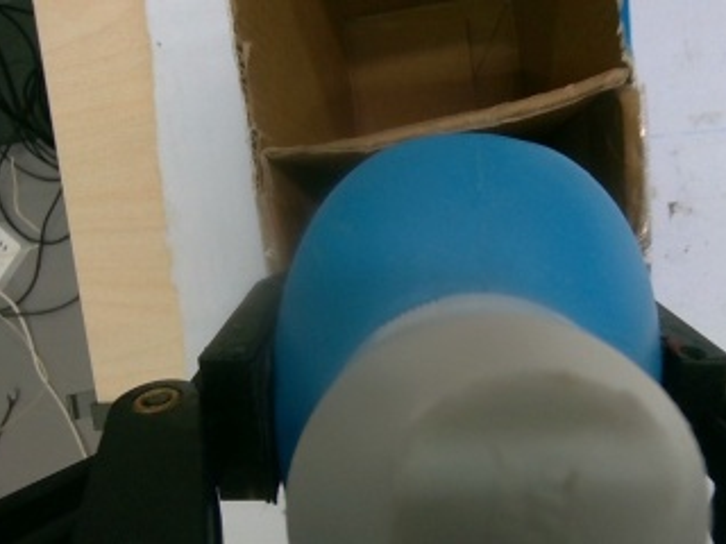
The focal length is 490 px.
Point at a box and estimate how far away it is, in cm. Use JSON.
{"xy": [373, 73], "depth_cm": 28.0}
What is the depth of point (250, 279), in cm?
31.2
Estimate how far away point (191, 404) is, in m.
0.069
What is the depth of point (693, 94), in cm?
26.7
